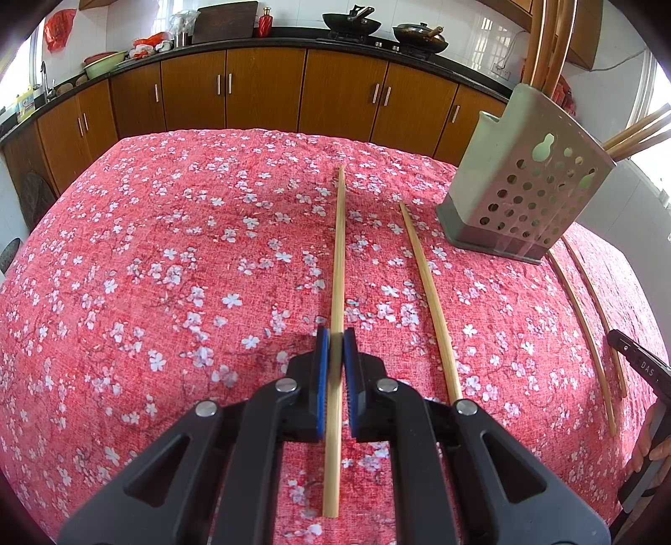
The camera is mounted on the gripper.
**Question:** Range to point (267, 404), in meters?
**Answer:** 0.067

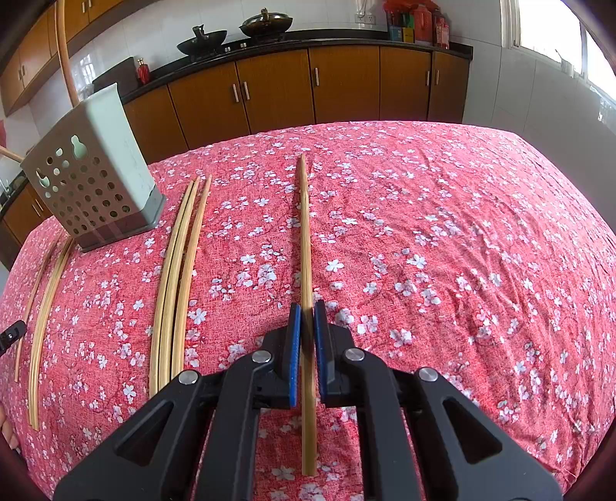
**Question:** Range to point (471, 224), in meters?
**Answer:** 0.158

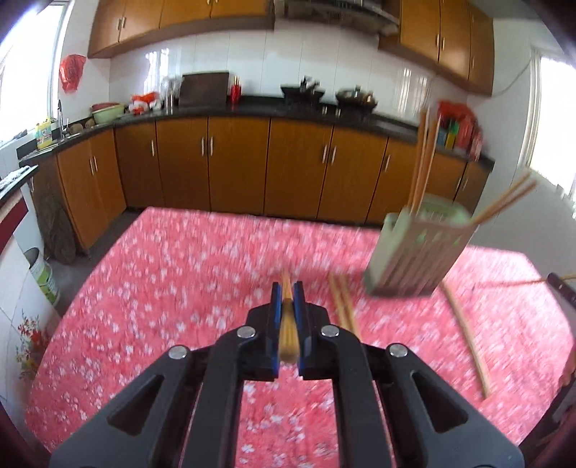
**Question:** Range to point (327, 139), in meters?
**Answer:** 1.206

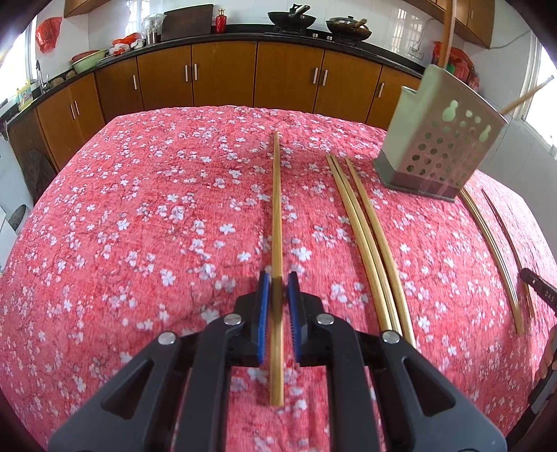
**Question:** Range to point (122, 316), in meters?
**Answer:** 0.097

